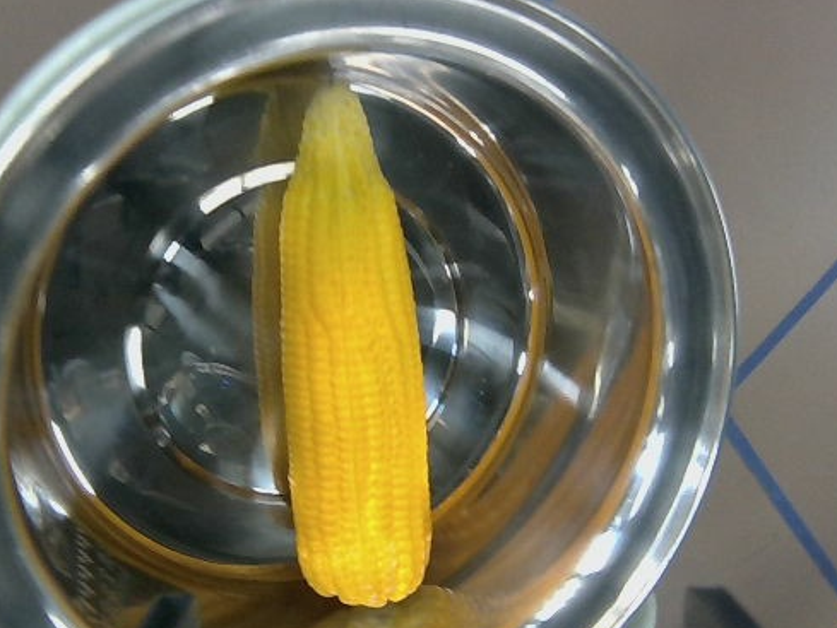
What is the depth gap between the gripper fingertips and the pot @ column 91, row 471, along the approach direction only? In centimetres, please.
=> 10.9
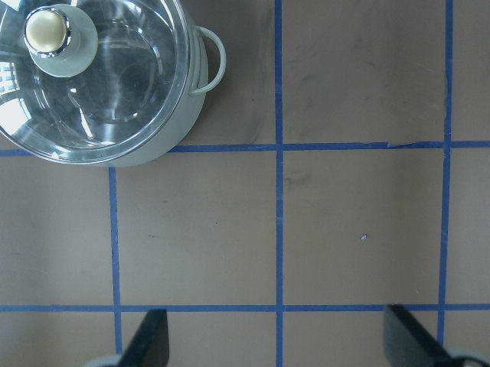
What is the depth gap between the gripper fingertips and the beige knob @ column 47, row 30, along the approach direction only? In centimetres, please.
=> 16.8
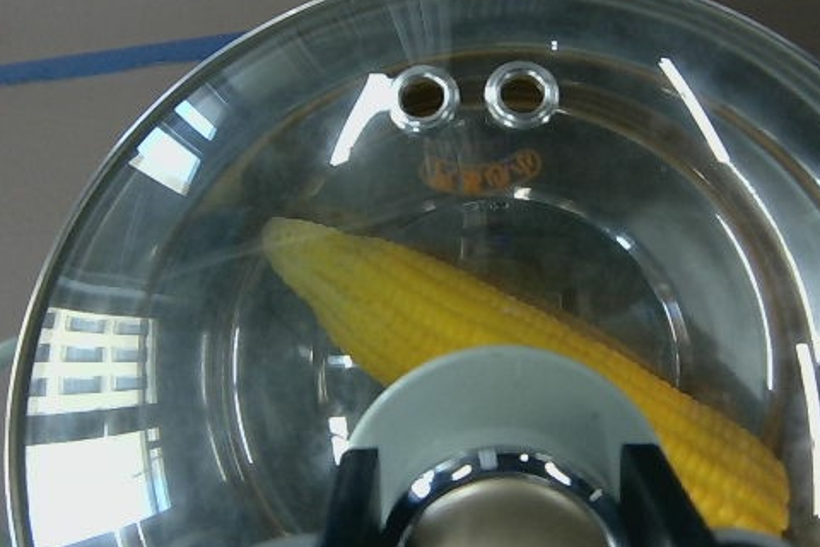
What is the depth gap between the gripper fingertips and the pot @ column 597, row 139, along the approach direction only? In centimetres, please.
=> 9.9
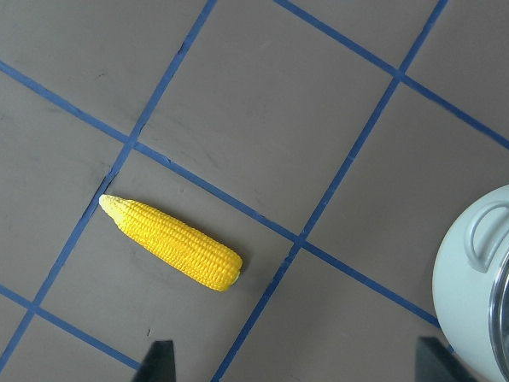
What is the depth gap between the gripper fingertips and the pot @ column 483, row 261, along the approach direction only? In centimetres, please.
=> 21.9
